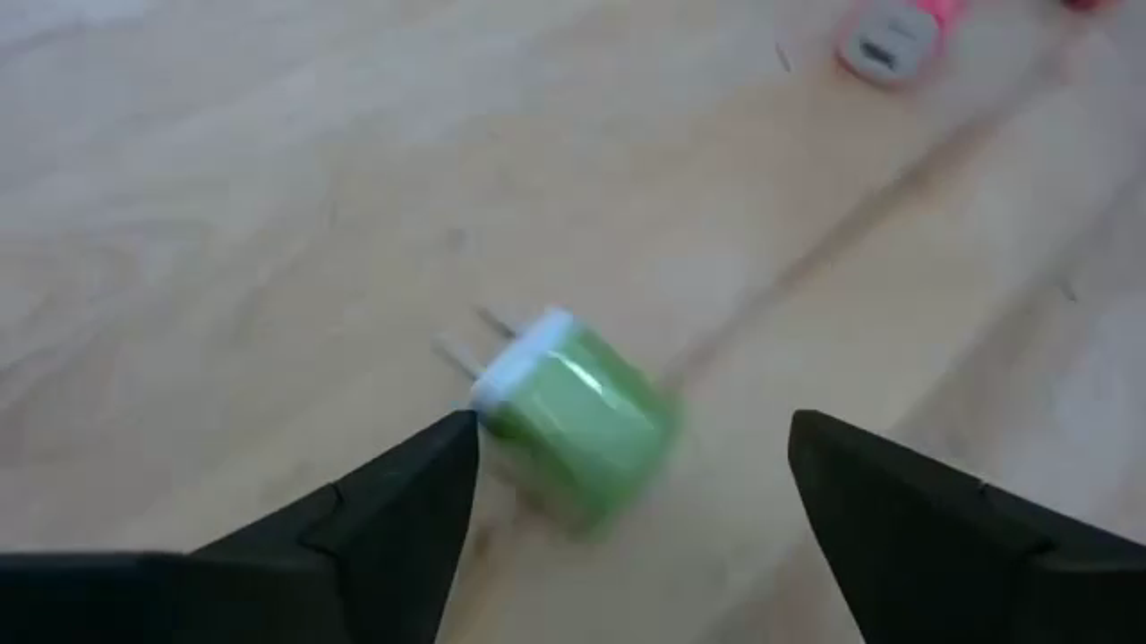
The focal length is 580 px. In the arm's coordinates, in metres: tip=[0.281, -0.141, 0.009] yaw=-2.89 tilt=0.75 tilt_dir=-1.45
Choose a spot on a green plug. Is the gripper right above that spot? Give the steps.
Green plug: at (577, 415)
Where the gripper would land: (631, 429)
Error right in the image: about -0.011 m
Error up in the image: about 0.003 m
Image right, in the arm's axes = (cos(yaw), sin(yaw)) = (cos(-2.89), sin(-2.89)) = (-0.969, -0.249)
Image up, in the arm's axes = (-sin(yaw), cos(yaw)) = (0.249, -0.969)
Move = error right * image right + error up * image up = -0.011 * (-0.969, -0.249) + 0.003 * (0.249, -0.969) = (0.011, 0.000) m
Goal = tip + move = (0.281, -0.141) + (0.011, 0.000) = (0.292, -0.141) m
Distance to move = sqrt(0.011^2 + 0.000^2) = 0.011 m
Lined up (within 0.02 m)? 0.011 < 0.02, so yes
